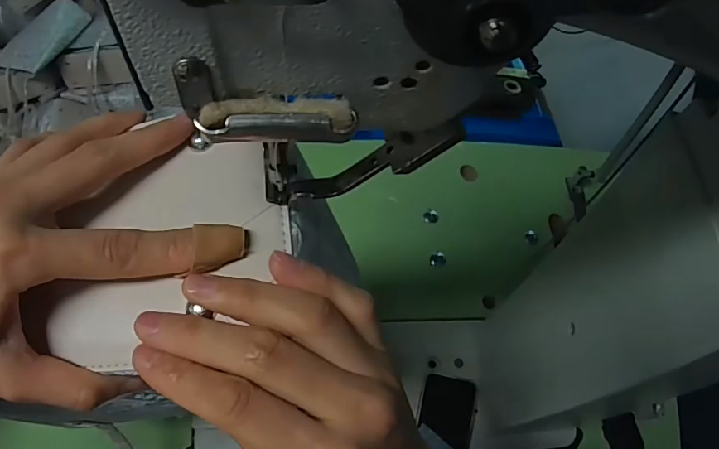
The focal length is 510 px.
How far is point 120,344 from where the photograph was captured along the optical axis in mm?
185

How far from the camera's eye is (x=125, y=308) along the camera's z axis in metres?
0.190

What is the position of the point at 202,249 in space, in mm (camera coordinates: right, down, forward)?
(-57, 9, 181)

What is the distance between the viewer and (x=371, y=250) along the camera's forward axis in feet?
2.324

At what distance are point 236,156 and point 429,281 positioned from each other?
0.525 m

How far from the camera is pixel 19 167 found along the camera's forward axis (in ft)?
0.583

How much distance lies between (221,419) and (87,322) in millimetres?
77

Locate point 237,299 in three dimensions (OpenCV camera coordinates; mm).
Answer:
(-42, 26, 172)

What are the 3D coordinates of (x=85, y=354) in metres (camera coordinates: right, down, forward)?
(-0.110, 0.051, 0.180)

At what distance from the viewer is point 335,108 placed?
0.123 metres

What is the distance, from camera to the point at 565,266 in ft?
1.451

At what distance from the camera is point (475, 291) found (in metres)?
0.708

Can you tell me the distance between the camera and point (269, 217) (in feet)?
0.656

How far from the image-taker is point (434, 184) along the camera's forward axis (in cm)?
78.2
